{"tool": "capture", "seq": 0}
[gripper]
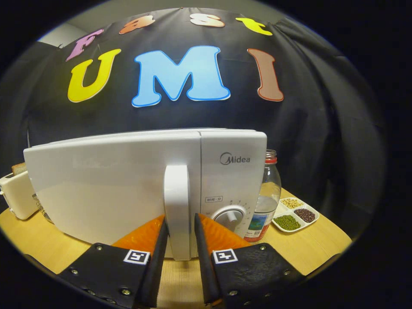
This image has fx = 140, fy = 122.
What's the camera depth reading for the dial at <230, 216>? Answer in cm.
13.7 cm
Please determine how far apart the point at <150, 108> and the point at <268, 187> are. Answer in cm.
43.6 cm
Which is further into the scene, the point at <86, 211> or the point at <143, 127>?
The point at <143, 127>
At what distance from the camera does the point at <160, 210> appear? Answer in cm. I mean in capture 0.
12.9 cm
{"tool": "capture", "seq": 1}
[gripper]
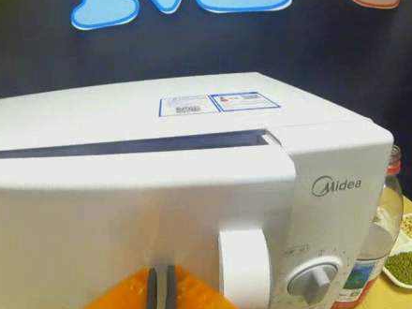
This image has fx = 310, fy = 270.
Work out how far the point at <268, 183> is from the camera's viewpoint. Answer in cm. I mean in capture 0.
17.8 cm
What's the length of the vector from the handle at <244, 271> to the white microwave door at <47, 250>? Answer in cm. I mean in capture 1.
10.0 cm
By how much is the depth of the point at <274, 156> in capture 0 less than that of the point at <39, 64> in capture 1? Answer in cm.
25.0 cm
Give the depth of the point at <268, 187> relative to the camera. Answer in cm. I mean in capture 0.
17.8 cm
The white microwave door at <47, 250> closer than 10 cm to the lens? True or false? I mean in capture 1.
False
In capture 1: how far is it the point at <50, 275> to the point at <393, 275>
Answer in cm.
37.0 cm
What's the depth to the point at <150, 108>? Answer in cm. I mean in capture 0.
42.9 cm
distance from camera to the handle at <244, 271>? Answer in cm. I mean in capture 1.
12.0 cm
